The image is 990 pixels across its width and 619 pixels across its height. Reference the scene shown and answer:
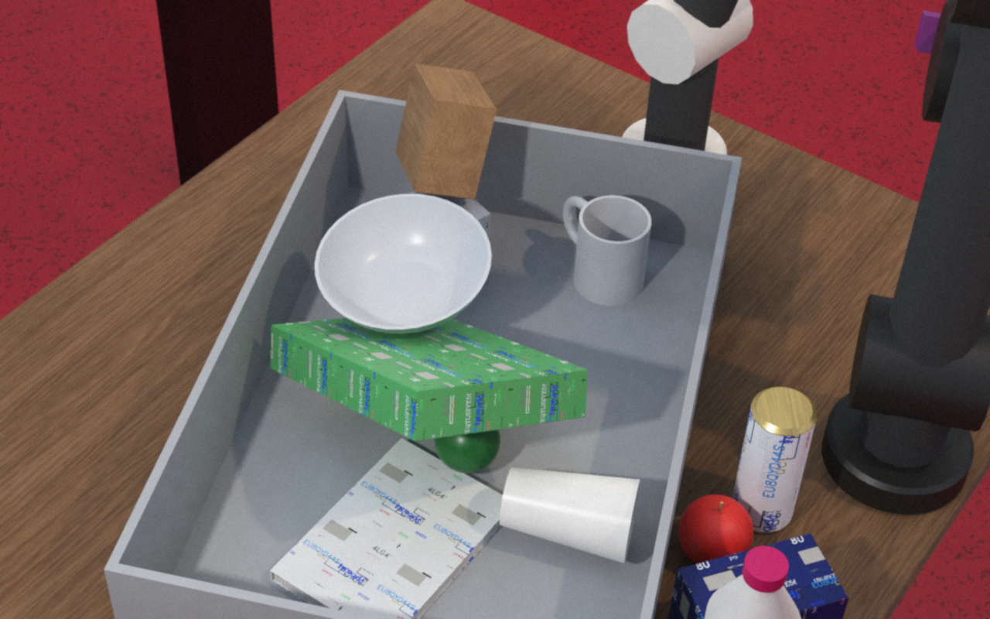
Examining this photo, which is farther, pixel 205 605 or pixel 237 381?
pixel 237 381

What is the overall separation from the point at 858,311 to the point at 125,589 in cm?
76.2

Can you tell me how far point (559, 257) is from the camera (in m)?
1.662

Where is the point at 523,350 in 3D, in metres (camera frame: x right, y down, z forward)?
(0.024, 0.035, 1.411)

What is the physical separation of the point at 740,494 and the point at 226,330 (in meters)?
0.456

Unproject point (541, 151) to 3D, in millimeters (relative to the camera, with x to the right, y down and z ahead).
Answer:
(45, -155, 1637)

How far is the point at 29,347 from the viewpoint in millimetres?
1556

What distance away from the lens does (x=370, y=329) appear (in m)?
1.434

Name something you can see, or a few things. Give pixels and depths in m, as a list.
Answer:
- box (430, 377): 1.309 m
- bowl (403, 263): 1.517 m

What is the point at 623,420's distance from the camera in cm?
151.0

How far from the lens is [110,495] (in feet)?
4.710

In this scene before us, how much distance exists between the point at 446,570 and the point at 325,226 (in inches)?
17.19

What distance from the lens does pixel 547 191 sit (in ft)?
5.483

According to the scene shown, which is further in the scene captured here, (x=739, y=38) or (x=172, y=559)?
(x=739, y=38)

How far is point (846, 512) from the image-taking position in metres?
1.447

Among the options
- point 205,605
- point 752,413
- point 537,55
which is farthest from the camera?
point 537,55

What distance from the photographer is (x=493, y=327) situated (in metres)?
1.589

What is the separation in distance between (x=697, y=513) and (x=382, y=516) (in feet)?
0.863
